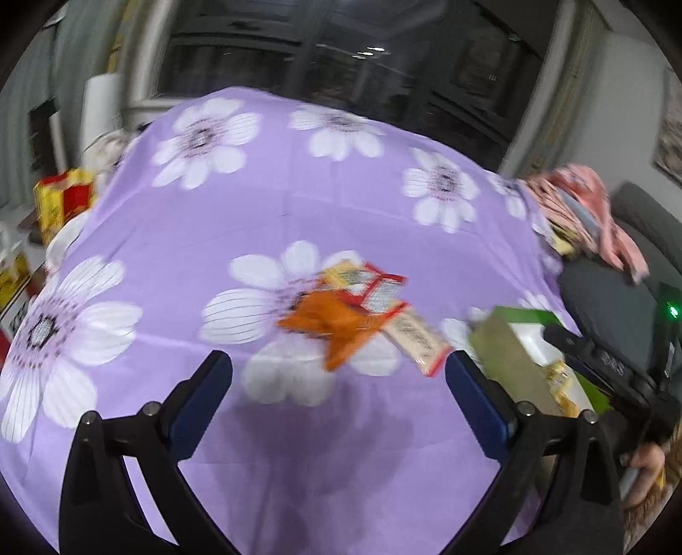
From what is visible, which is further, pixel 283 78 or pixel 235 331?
pixel 283 78

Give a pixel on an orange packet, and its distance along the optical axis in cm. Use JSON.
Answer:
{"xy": [332, 322], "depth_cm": 23.2}

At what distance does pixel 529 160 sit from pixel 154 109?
1805mm

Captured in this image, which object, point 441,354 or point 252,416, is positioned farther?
point 441,354

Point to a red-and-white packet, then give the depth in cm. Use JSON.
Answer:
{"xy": [375, 290], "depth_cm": 30.5}

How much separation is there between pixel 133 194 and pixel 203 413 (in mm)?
488

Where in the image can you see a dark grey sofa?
[605, 299]

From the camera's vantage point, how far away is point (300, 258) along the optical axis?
363mm

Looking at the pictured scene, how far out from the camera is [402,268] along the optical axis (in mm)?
428

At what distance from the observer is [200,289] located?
0.853 ft

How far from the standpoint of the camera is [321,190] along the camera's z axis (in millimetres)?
502

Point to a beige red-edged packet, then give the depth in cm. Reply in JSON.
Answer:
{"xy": [415, 337], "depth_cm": 29.2}

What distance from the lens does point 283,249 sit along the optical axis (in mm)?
367

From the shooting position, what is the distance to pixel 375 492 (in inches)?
6.08

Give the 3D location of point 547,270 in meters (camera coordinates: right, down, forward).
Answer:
(0.635, -0.030, 0.625)

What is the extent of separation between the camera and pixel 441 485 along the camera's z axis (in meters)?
0.166

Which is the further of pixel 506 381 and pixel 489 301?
pixel 489 301

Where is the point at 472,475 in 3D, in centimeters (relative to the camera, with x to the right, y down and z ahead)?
(12.5, 18.8, 17.6)

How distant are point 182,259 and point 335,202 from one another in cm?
32.1

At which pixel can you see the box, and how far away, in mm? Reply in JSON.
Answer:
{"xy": [507, 341], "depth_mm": 270}

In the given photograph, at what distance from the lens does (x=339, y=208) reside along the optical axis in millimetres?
503

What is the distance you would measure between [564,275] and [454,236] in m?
0.559
